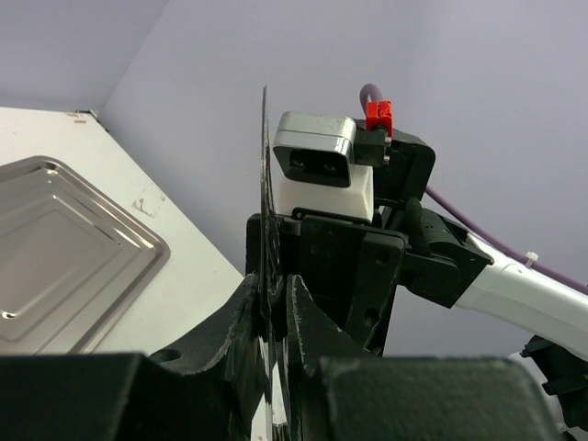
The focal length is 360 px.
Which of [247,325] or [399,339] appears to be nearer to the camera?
[247,325]

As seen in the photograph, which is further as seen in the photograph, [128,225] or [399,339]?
[399,339]

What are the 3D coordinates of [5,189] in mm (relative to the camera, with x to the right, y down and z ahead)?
(-400, -46, 481)

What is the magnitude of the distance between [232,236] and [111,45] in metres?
0.45

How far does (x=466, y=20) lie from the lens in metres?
0.58

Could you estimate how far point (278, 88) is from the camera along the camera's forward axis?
0.69 metres

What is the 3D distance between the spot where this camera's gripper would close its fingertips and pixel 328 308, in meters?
0.07

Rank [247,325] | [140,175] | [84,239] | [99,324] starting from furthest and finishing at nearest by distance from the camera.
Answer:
1. [140,175]
2. [84,239]
3. [99,324]
4. [247,325]

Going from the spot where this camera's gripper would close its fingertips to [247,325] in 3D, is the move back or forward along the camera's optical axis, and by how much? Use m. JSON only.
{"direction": "back", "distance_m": 0.050}

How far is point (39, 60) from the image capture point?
606mm

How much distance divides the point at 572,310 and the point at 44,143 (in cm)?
76.2

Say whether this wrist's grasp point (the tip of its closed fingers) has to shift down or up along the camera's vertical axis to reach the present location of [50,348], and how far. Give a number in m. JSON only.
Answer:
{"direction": "down", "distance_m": 0.111}

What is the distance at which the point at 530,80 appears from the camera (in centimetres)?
57.1

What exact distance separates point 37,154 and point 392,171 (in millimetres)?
582

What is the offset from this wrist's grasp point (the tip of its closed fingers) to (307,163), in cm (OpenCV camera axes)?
(1.2, -5.7, 4.6)

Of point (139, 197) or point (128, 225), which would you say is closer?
point (128, 225)

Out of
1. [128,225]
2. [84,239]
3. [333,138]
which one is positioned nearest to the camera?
[333,138]

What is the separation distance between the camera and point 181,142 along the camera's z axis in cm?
76.8

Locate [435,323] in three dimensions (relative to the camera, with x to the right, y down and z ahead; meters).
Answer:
(0.273, 0.201, 0.714)

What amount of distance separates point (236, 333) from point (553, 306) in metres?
0.34

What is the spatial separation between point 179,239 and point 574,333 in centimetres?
59.7

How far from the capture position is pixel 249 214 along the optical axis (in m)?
0.76

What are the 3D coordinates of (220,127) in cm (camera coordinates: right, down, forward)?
(-16.5, -19.8, 73.7)

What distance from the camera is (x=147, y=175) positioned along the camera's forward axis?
74.8 centimetres

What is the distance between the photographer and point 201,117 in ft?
2.44

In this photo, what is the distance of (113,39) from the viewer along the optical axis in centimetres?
68.4
